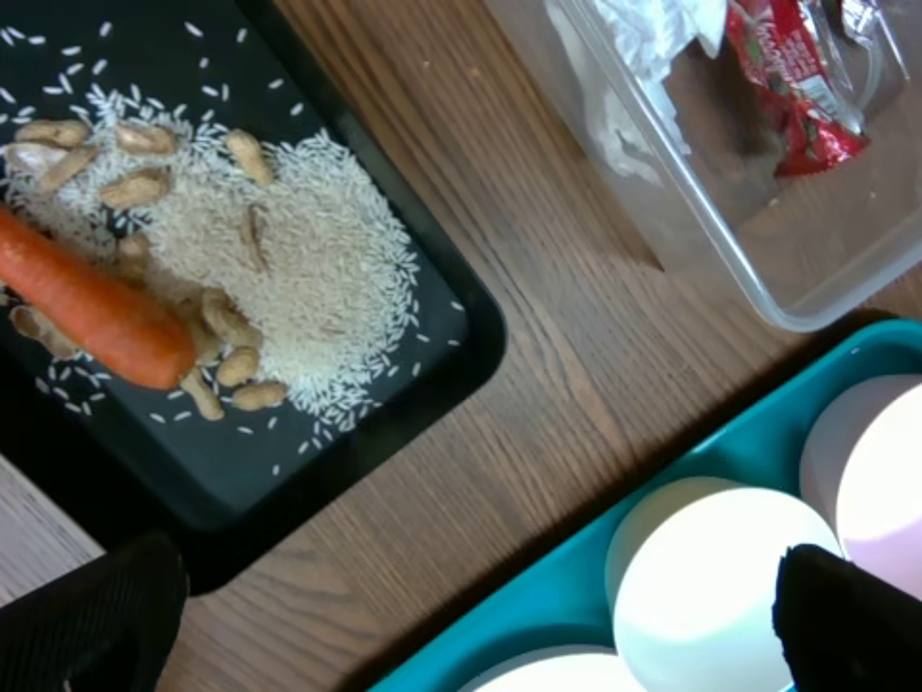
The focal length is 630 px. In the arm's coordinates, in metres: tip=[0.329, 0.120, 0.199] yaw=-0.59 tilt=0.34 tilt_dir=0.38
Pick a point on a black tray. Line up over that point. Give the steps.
Black tray: pixel (141, 477)
Spot straight below the gripper: (394, 343)
Gap right in the image ≈ -0.116 m
Gap up in the image ≈ -0.060 m
Image right, in the arm's axes = (cos(yaw), sin(yaw)) = (cos(-0.59), sin(-0.59)) = (0.831, -0.556)
Image up, in the arm's axes = (-sin(yaw), cos(yaw)) = (0.556, 0.831)
Move = gap right × image right + gap up × image up = -0.116 × (0.831, -0.556) + (-0.060) × (0.556, 0.831) = (-0.130, 0.015) m
Goal = tip + move = (0.329, 0.120) + (-0.130, 0.015) = (0.199, 0.135) m
Distance to move = √((-0.130)² + 0.015²) = 0.131 m
Lined up before moving (within 0.02 m)? 0.131 ≥ 0.02, so no
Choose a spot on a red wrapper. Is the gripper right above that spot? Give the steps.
Red wrapper: pixel (773, 37)
Spot straight below the gripper: (394, 343)
Gap right in the image ≈ 0.152 m
Gap up in the image ≈ 0.132 m
Image right, in the arm's axes = (cos(yaw), sin(yaw)) = (cos(-0.59), sin(-0.59)) = (0.831, -0.556)
Image up, in the arm's axes = (-sin(yaw), cos(yaw)) = (0.556, 0.831)
Move = gap right × image right + gap up × image up = 0.152 × (0.831, -0.556) + 0.132 × (0.556, 0.831) = (0.200, 0.025) m
Goal = tip + move = (0.329, 0.120) + (0.200, 0.025) = (0.529, 0.145) m
Distance to move = √(0.200² + 0.025²) = 0.202 m
Lined up (within 0.02 m)? 0.202 ≥ 0.02, so no
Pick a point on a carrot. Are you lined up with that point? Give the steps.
Carrot: pixel (102, 314)
Spot straight below the gripper: (394, 343)
Gap right in the image ≈ -0.113 m
Gap up in the image ≈ 0.019 m
Image right, in the arm's axes = (cos(yaw), sin(yaw)) = (cos(-0.59), sin(-0.59)) = (0.831, -0.556)
Image up, in the arm's axes = (-sin(yaw), cos(yaw)) = (0.556, 0.831)
Move = gap right × image right + gap up × image up = -0.113 × (0.831, -0.556) + 0.019 × (0.556, 0.831) = (-0.083, 0.079) m
Goal = tip + move = (0.329, 0.120) + (-0.083, 0.079) = (0.246, 0.199) m
Distance to move = √((-0.083)² + 0.079²) = 0.115 m
Lined up (within 0.02 m)? 0.115 ≥ 0.02, so no
